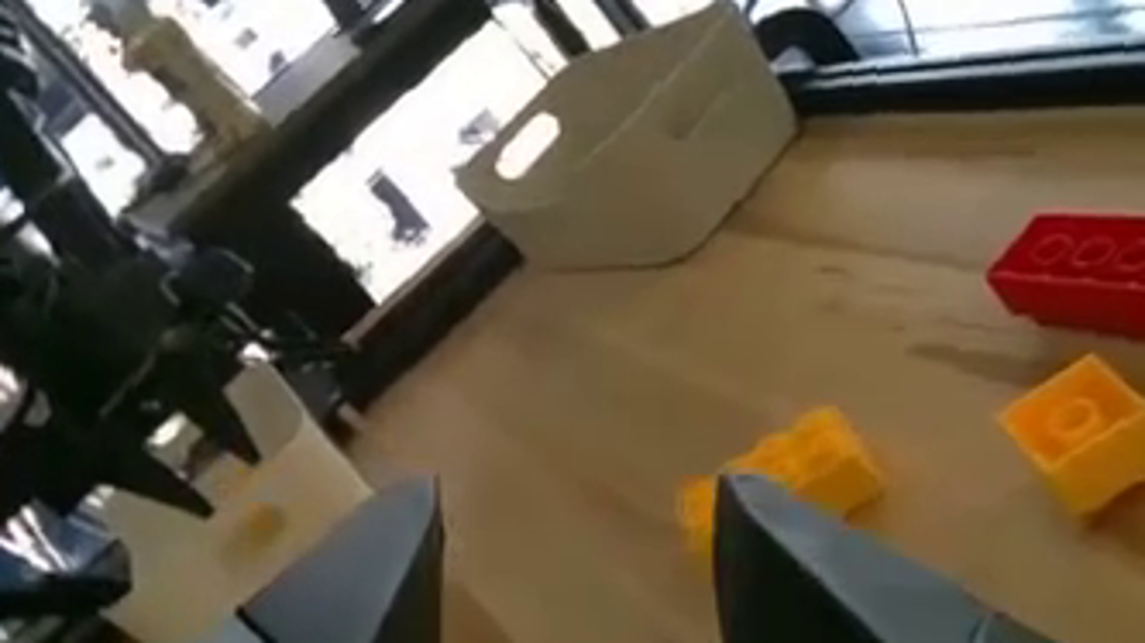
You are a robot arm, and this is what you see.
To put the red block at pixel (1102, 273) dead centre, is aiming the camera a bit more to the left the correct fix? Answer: No.
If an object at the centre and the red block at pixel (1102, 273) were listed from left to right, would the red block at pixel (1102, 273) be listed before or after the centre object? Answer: After.
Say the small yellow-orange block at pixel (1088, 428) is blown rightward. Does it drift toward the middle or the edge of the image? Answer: The edge.
